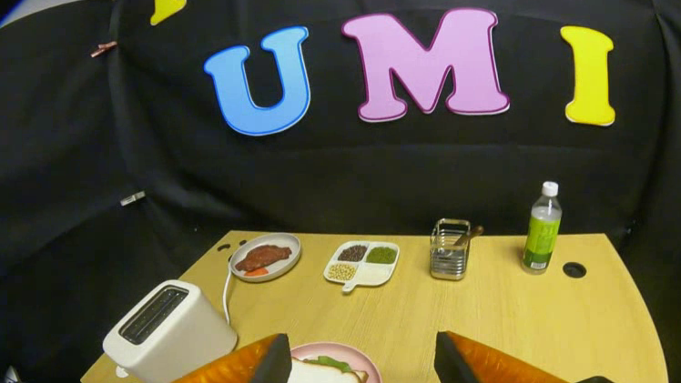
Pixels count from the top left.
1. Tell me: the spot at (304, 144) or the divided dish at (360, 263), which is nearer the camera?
The divided dish at (360, 263).
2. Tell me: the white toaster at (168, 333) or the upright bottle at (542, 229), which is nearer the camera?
The white toaster.
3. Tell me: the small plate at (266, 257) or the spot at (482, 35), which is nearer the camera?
The spot at (482, 35).
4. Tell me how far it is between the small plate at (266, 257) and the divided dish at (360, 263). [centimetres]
Approx. 26.6 centimetres.
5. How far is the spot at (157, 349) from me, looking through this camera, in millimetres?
Approx. 317 millimetres.
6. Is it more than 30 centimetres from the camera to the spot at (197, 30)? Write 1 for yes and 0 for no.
1
